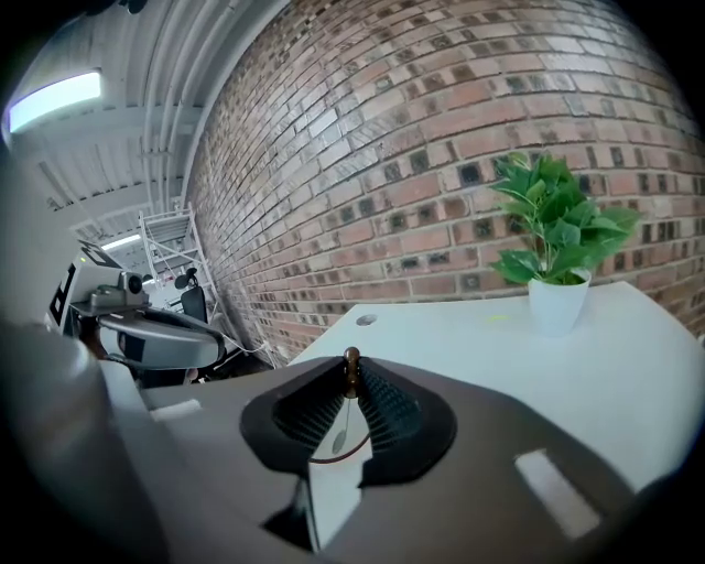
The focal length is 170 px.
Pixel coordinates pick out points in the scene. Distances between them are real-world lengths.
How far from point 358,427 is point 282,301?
75.9cm

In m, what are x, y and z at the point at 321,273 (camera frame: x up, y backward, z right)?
(0.017, -0.607, -0.118)

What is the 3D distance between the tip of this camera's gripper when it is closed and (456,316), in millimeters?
323

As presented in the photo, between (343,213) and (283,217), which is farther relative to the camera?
(283,217)

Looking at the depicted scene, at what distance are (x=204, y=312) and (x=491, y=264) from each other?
1.715m

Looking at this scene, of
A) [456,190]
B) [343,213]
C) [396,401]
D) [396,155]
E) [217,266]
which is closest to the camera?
[396,401]

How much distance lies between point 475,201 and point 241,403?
0.440 metres

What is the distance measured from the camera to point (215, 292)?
62.84 inches

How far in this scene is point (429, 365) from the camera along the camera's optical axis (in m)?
0.237

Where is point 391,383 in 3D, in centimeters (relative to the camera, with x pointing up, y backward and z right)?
(-4.8, -6.8, 1.8)

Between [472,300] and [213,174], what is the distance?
1638mm

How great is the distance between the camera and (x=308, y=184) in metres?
0.499

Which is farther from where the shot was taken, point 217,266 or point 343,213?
point 217,266

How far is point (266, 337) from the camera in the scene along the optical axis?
1.186m

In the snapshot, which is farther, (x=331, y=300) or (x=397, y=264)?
(x=331, y=300)

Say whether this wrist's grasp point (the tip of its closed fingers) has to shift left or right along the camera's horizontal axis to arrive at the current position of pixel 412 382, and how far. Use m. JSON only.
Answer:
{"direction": "right", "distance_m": 0.034}

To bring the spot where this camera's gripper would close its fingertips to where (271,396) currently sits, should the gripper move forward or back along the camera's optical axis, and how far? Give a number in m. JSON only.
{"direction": "back", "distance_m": 0.053}

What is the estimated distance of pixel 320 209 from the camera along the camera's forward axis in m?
0.511

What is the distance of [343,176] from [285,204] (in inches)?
10.88

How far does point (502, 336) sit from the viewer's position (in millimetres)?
222

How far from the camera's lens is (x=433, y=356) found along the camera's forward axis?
9.88 inches

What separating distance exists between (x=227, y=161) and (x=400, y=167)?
3.423ft

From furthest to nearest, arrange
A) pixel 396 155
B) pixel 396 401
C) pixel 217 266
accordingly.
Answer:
pixel 217 266
pixel 396 155
pixel 396 401

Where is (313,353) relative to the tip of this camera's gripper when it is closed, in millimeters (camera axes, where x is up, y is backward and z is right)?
(-119, -253, -84)

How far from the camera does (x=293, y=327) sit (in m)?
0.870

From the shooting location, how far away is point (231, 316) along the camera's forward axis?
1.635 metres

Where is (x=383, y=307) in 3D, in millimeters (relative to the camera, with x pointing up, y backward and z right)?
(-87, -482, 91)
